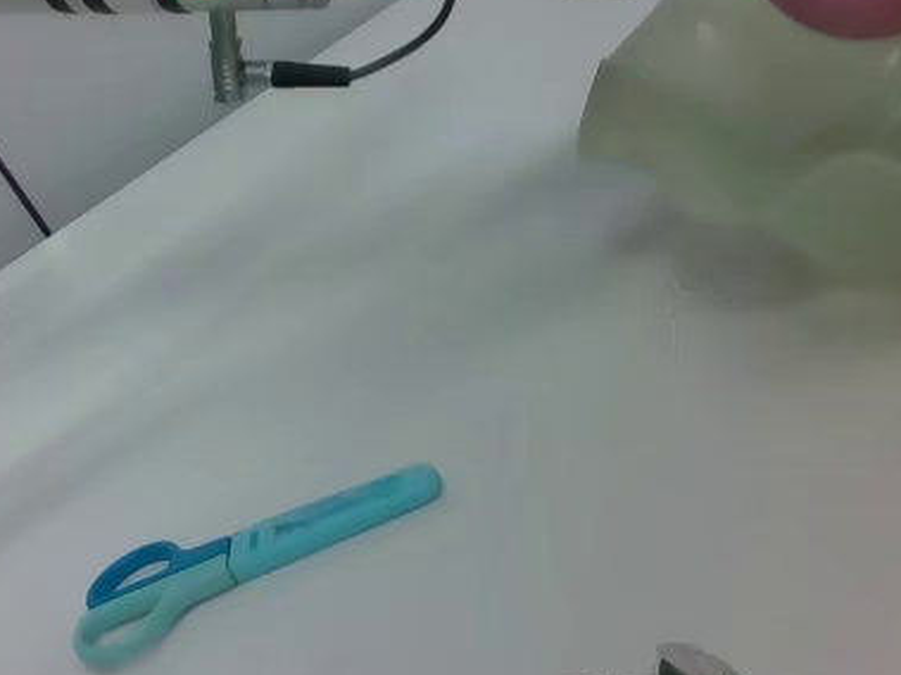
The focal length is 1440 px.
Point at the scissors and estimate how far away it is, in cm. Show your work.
Location: (162, 578)
Opposite edges: (73, 636), (364, 483)
Size in pixels = sqrt((364 - 73)**2 + (636 - 483)**2) = 329 px
Real size ~ 10.1 cm
Distance from the camera = focal length * real size / size in pixels = 1440 * 10.1 / 329 = 44.2 cm
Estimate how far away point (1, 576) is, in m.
0.517
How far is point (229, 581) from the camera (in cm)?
43.4
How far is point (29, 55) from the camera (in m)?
0.835
